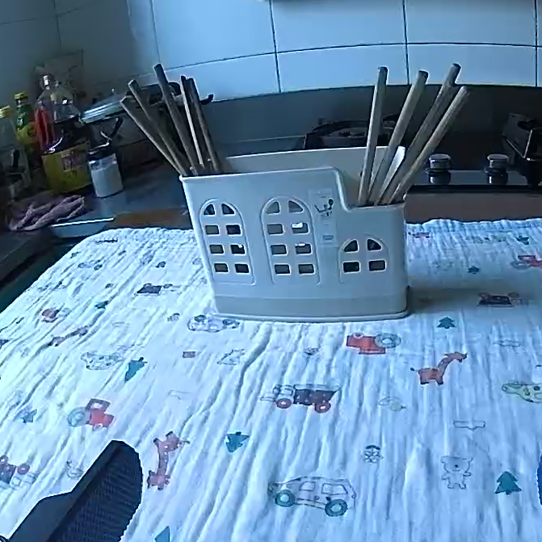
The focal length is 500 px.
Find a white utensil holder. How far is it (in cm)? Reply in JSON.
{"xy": [286, 247], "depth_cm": 42.6}
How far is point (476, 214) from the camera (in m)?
0.664
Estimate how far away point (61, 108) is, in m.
0.936
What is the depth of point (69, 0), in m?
1.088
